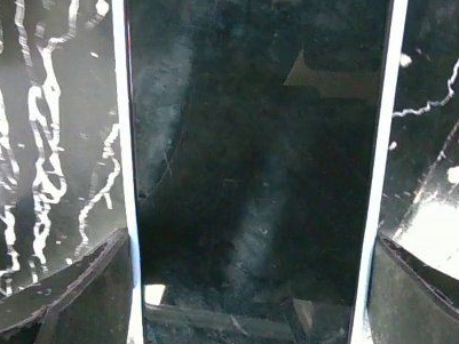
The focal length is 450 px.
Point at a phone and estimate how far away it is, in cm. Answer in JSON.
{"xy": [259, 14], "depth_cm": 11.2}
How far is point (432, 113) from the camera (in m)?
0.170
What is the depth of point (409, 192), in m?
0.183
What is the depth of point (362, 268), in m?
0.130
